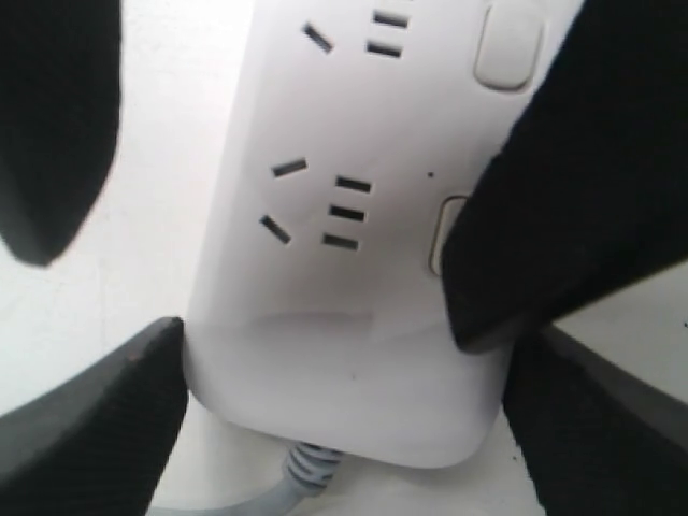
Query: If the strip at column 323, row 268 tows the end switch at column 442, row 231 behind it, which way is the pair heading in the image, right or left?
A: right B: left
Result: B
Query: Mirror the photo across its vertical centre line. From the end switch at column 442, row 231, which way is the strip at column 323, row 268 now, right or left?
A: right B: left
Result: A
